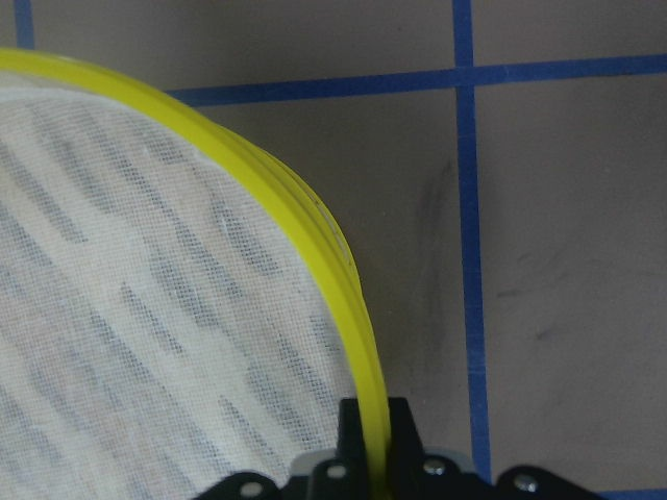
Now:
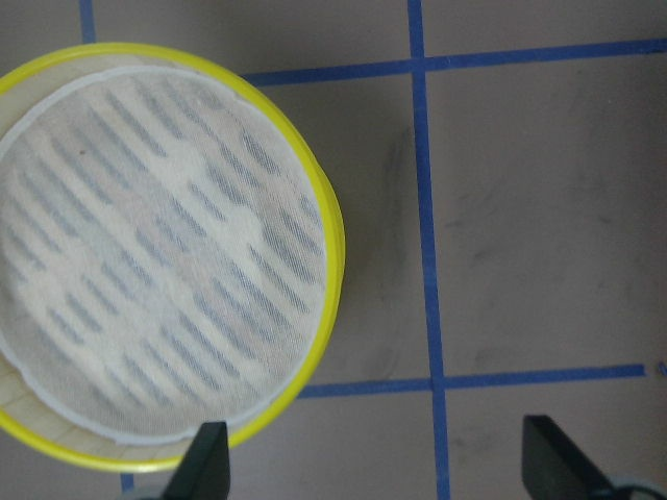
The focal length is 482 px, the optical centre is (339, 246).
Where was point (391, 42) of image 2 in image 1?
[428, 45]
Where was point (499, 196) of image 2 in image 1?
[573, 256]
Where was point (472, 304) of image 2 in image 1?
[533, 401]
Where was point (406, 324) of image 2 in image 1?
[444, 425]
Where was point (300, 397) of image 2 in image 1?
out of view
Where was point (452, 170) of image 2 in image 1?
[510, 220]
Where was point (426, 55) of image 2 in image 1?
[476, 64]
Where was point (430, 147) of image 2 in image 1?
[480, 189]
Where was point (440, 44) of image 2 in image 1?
[494, 49]
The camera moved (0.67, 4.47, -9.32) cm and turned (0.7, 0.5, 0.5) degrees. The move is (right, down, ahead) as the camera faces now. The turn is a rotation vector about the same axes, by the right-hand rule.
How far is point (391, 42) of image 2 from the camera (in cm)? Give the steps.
Match in image 1: (428, 45)
Lens distortion: small
Corrected for the turn = (428, 45) rotated by (-0.7, -0.5, -0.5) degrees = (422, 51)
Shift in x = 422 - 391 = 31 px
Pixels from centre = 422 - 339 = 83 px
Depth = (focal length * move right - pixels from centre * move ahead) / shift = (482 * 0.67 - 83 * (-9.32)) / 31 = (322.94 - (-773.56)) / 31 = 1096.5 / 31 = 35.4 cm
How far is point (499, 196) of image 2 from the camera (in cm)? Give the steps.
Match in image 1: (573, 256)
Lens distortion: small
Corrected for the turn = (573, 256) rotated by (-0.7, -0.5, -0.5) degrees = (568, 260)
Shift in x = 568 - 499 = 69 px
Pixels from centre = 568 - 339 = 229 px
Depth = (focal length * move right - pixels from centre * move ahead) / shift = (482 * 0.67 - 229 * (-9.32)) / 69 = (322.94 - (-2134.28)) / 69 = 2457.22 / 69 = 35.6 cm
